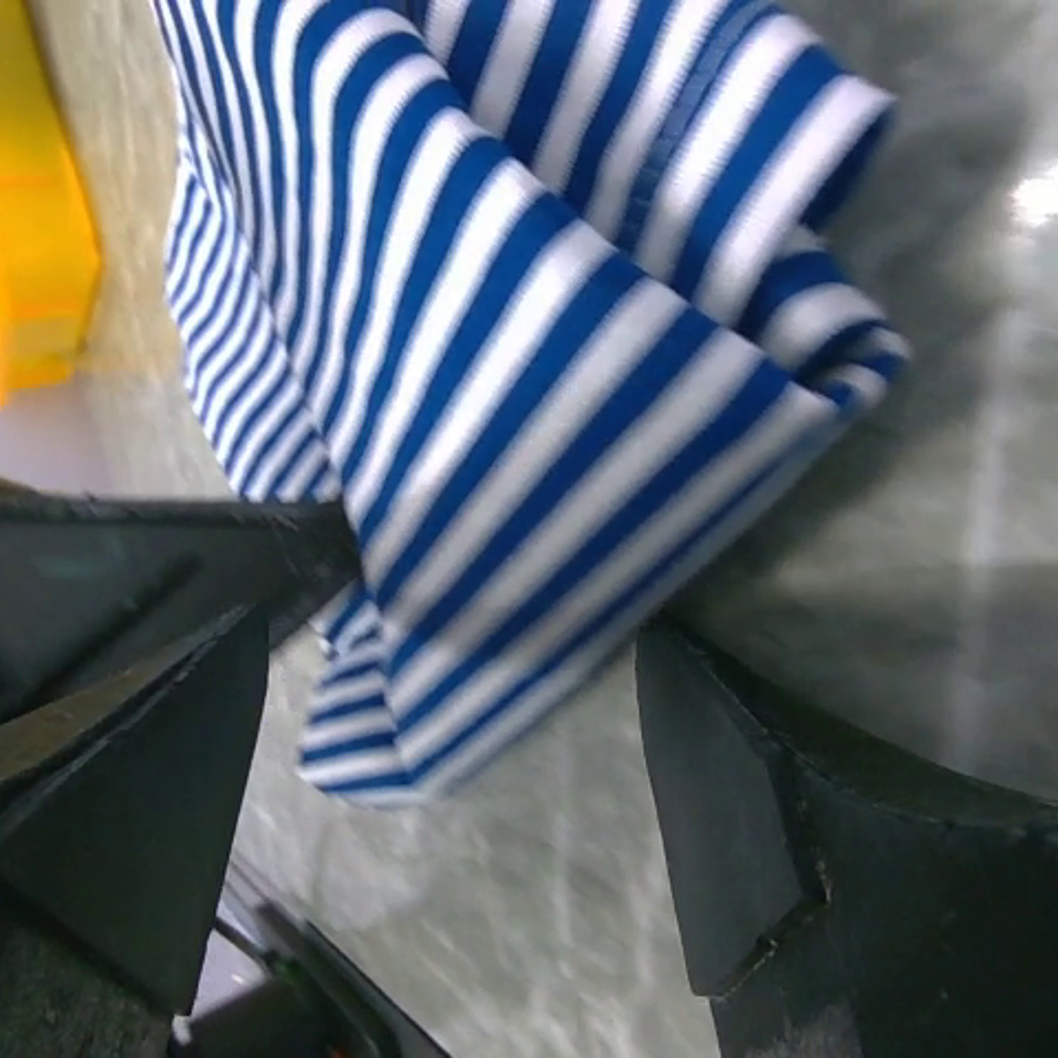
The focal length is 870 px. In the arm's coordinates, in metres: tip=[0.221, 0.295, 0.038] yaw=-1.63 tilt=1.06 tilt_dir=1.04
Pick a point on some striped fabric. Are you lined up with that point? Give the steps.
Striped fabric: pixel (510, 296)
Where the gripper would land if lowered straight down: (449, 631)
Offset right in the picture ≈ 0.020 m
Offset up in the picture ≈ 0.061 m
Picture right, in the arm's axes = (cos(yaw), sin(yaw)) = (cos(-1.63), sin(-1.63)) = (-0.059, -0.998)
Picture up, in the arm's axes = (-sin(yaw), cos(yaw)) = (0.998, -0.059)
Move = offset right * picture right + offset up * picture up = 0.020 * (-0.059, -0.998) + 0.061 * (0.998, -0.059) = (0.060, -0.024) m
Goal = tip + move = (0.221, 0.295) + (0.060, -0.024) = (0.281, 0.271) m
Length of the move = sqrt(0.060^2 + (-0.024)^2) = 0.065 m
Lined up (within 0.02 m)? 0.065 >= 0.02, so no
